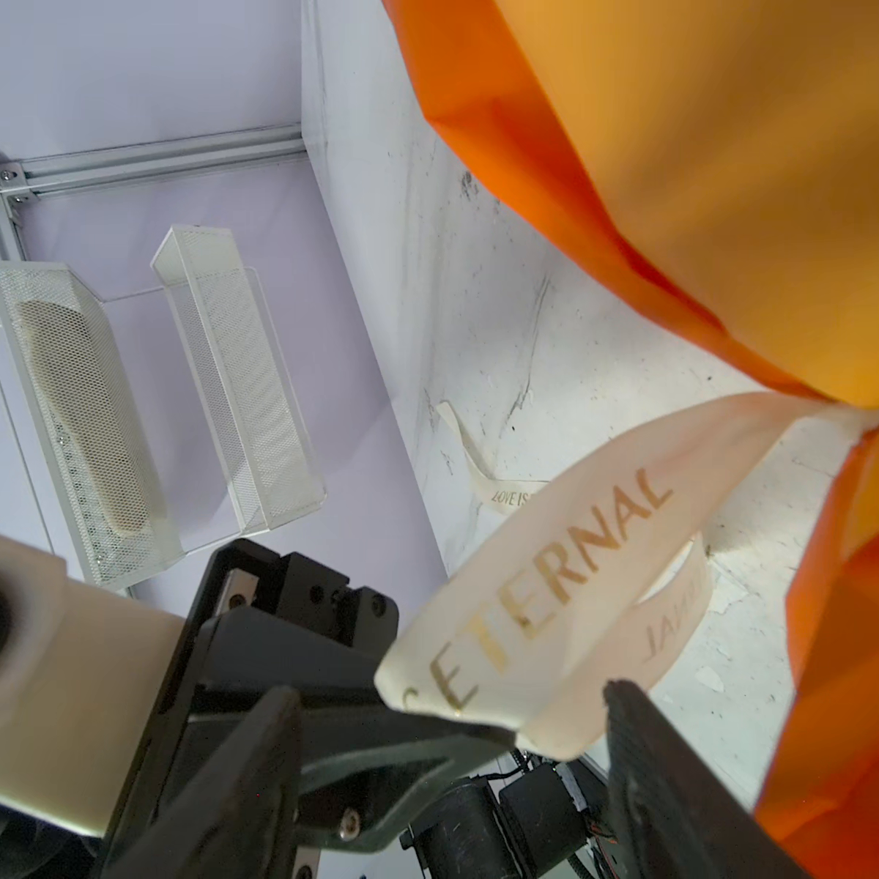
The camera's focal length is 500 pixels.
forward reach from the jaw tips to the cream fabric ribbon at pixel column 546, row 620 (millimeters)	5
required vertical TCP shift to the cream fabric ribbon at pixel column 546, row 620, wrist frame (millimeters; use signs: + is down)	-16
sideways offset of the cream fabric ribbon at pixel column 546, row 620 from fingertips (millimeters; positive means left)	-20
